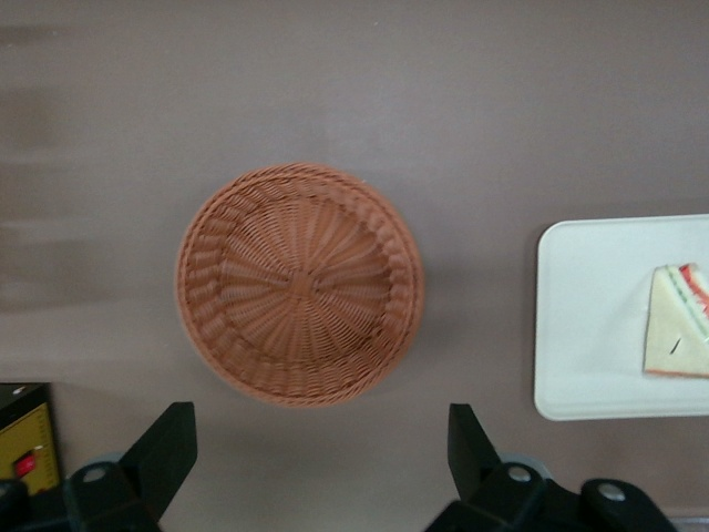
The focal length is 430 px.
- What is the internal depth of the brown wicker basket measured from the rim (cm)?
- approx. 4.6 centimeters
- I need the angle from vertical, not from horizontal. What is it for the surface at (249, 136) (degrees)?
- approx. 90°
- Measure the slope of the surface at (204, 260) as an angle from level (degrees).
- approx. 55°
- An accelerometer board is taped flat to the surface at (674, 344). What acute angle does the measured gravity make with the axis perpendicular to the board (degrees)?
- approx. 0°
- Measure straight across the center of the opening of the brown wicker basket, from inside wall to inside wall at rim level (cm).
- approx. 27.3 centimeters
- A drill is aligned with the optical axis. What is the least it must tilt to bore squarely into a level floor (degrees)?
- approx. 9°
